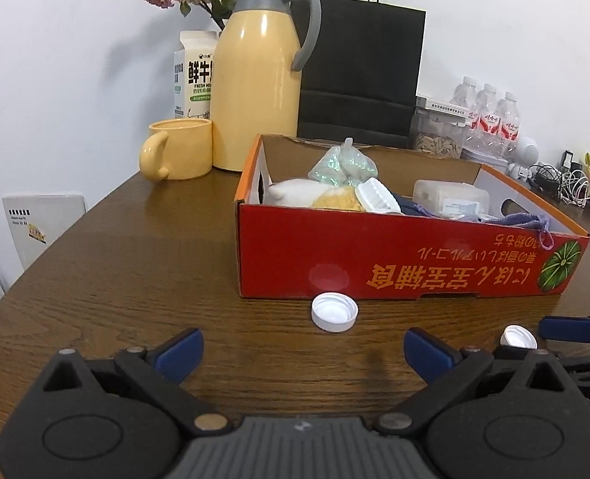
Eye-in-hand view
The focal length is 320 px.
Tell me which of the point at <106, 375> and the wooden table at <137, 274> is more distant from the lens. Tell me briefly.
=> The wooden table at <137, 274>.
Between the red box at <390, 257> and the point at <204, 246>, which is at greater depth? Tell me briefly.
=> The point at <204, 246> is the farther one.
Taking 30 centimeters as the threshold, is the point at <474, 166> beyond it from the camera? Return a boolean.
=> true
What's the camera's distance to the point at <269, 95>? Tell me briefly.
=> I'd say 41 centimeters.
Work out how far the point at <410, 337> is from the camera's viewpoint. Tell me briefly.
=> 13 centimeters.
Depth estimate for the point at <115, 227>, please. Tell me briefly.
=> 29 centimeters or so.
